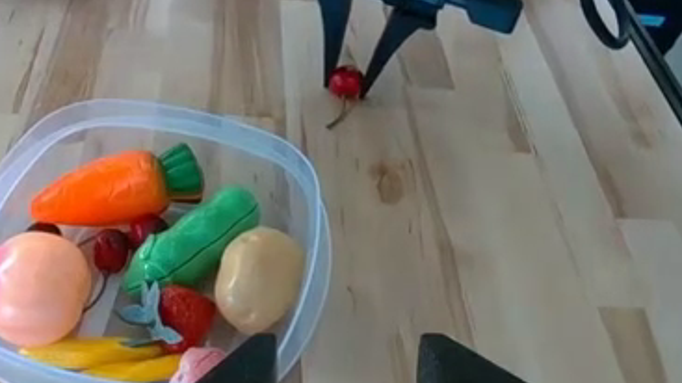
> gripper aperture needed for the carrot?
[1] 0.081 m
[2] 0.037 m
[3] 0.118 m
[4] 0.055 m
[2] 0.037 m
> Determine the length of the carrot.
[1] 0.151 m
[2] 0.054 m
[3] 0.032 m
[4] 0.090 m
[4] 0.090 m
